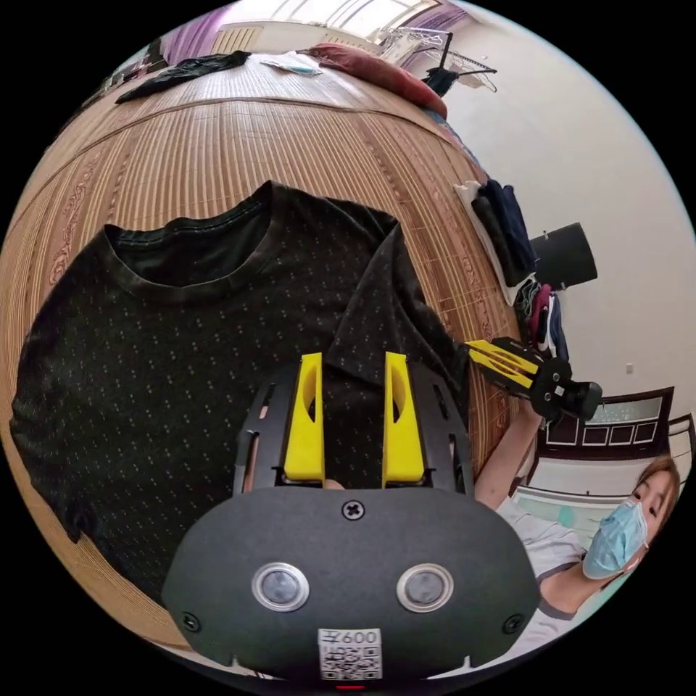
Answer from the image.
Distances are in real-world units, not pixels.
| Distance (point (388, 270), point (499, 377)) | 250 millimeters |
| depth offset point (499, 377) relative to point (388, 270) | 38 millimeters |
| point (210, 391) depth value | 161 millimeters |
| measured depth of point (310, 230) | 216 millimeters |
